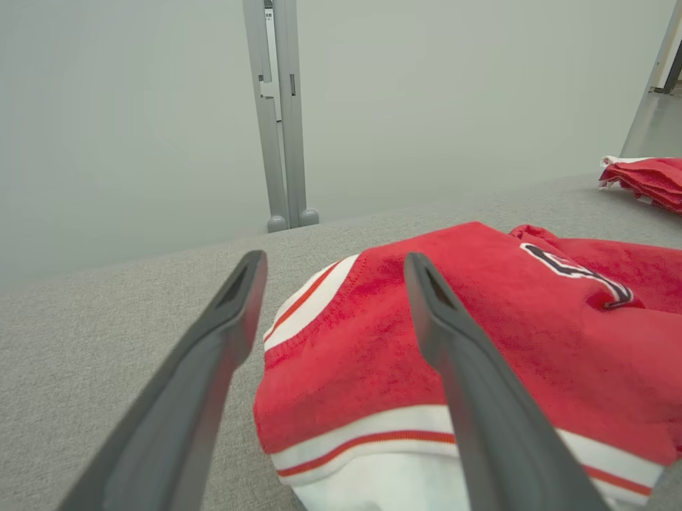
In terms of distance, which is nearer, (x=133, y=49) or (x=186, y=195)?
(x=133, y=49)

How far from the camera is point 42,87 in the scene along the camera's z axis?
44.7cm

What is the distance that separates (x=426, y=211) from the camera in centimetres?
43.4

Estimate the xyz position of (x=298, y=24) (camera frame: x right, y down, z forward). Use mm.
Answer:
(-68, -371, 534)

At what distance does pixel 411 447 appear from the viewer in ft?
0.47

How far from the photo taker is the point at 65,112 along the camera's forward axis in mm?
473

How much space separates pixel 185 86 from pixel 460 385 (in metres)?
0.59

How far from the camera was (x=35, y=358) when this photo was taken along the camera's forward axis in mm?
233

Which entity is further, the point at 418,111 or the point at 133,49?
the point at 418,111

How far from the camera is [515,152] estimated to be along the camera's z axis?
2.787 feet

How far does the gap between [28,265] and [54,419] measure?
52.7 centimetres

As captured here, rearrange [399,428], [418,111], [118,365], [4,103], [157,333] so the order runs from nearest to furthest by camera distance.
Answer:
[399,428] → [118,365] → [157,333] → [4,103] → [418,111]

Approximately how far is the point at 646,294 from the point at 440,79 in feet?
1.92

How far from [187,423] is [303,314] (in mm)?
103

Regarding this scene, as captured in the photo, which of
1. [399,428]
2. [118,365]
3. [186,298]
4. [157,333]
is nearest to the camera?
[399,428]

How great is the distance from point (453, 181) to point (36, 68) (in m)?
0.79

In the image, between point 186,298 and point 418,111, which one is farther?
point 418,111

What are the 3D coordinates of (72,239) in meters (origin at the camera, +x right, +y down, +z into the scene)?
(-0.463, -0.027, 0.567)

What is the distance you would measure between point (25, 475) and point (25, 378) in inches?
3.00

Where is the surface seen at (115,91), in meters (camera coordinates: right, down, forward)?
(-0.336, -0.246, 0.484)

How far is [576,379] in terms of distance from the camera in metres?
0.14

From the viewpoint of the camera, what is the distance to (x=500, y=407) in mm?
64

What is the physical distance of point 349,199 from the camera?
2.435ft
